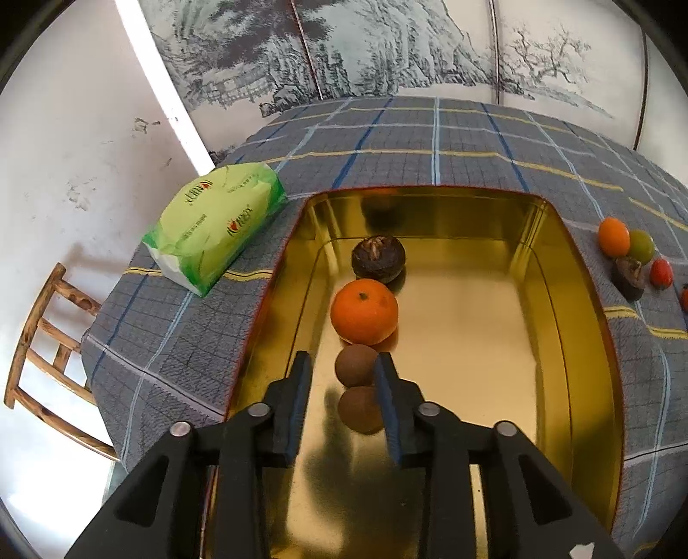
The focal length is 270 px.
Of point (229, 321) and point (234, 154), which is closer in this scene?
point (229, 321)

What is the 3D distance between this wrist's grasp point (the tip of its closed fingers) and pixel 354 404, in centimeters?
2.3

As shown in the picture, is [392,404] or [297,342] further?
[297,342]

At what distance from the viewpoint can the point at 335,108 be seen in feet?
1.57

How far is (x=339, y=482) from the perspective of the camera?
11.3 centimetres

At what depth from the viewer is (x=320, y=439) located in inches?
5.07

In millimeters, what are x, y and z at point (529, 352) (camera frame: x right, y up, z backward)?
(115, -37, -130)

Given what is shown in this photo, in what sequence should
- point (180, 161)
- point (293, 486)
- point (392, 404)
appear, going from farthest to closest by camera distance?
point (180, 161), point (293, 486), point (392, 404)

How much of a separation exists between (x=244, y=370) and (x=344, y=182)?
22.7 centimetres

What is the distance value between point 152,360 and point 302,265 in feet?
0.51

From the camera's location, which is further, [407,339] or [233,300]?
[233,300]

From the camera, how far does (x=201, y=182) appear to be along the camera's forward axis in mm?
205

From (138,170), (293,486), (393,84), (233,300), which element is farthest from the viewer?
(138,170)

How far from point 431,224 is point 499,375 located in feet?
0.38

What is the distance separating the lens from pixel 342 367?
0.433 feet

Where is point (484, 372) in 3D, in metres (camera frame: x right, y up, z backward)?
(0.082, -0.046, -0.131)

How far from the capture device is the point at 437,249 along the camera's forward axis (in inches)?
7.45

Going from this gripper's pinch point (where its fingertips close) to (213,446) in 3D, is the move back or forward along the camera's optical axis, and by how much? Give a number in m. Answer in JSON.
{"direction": "back", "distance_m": 0.072}

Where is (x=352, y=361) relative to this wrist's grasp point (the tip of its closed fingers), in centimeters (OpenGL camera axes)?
(0.5, 0.0, -0.1)

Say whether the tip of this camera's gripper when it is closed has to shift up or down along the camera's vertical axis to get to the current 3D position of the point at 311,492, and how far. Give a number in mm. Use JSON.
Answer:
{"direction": "down", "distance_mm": 72}

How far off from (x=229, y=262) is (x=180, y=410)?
0.13 metres

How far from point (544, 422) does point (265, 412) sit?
0.15 meters

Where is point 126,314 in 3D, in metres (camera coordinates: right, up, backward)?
(-0.245, -0.026, -0.225)

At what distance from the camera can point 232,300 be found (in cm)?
19.4

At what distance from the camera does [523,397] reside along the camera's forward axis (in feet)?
0.38

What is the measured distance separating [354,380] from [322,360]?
34mm

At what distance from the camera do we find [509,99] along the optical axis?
454 millimetres
